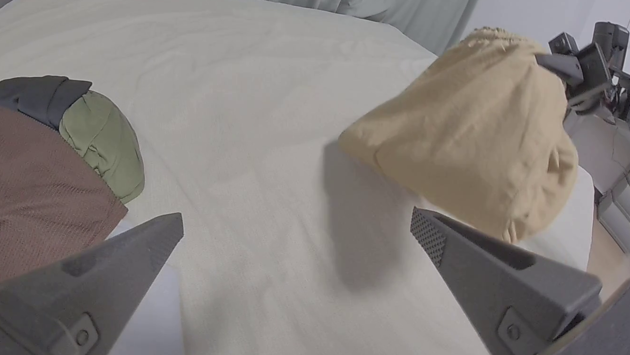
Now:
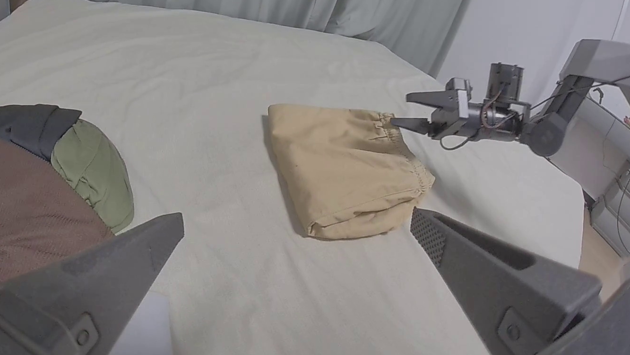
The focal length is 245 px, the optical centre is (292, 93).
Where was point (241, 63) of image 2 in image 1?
[253, 39]
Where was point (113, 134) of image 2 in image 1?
[124, 105]
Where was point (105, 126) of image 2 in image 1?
[115, 97]
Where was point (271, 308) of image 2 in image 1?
[286, 282]
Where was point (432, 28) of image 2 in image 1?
[445, 11]
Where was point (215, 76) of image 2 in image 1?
[227, 51]
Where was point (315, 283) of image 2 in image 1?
[332, 257]
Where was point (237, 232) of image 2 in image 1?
[251, 203]
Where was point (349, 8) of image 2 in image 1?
out of view
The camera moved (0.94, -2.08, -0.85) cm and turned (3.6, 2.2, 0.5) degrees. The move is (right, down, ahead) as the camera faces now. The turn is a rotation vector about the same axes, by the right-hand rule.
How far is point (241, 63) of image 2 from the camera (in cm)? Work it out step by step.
Same point in image 1: (253, 39)
Lens distortion: small
Without the rotation = (253, 39) rotated by (-3.6, -2.2, -0.5) degrees = (243, 55)
Parallax in y = 55 − 63 = -8 px, too small to triangulate
Depth by eye ≈ 67.0 cm
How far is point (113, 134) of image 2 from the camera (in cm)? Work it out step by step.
Same point in image 1: (124, 105)
Lens distortion: too large to triangulate
Depth by eye ≈ 31.1 cm
